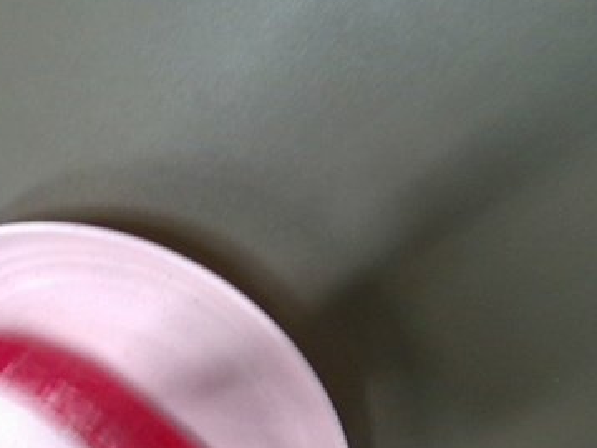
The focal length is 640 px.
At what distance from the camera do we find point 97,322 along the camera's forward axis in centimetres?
22.5

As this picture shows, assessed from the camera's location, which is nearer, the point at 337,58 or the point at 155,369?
the point at 337,58

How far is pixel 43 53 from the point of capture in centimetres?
21.1

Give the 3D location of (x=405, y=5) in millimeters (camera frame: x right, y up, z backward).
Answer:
(31, 64, -199)

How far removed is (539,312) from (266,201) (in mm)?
98

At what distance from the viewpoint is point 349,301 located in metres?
0.222

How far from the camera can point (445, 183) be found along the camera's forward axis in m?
0.210

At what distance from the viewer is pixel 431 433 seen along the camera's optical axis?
0.231m

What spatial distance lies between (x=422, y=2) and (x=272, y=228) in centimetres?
8.3

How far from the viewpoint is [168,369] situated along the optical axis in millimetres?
227

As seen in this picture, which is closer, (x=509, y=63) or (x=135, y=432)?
(x=509, y=63)

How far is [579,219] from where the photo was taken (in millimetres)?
209

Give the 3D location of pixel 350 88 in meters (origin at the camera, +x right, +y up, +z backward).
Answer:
(0.016, 0.042, -0.206)

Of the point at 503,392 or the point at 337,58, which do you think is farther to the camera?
the point at 503,392

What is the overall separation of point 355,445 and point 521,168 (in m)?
0.113

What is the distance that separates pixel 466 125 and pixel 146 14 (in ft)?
0.348

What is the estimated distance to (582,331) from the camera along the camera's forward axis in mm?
217

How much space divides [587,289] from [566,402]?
0.134 ft

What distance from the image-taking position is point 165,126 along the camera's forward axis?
213mm

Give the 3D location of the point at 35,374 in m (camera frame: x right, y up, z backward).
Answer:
(-0.097, -0.055, -0.227)

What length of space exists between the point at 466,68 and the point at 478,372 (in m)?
0.101
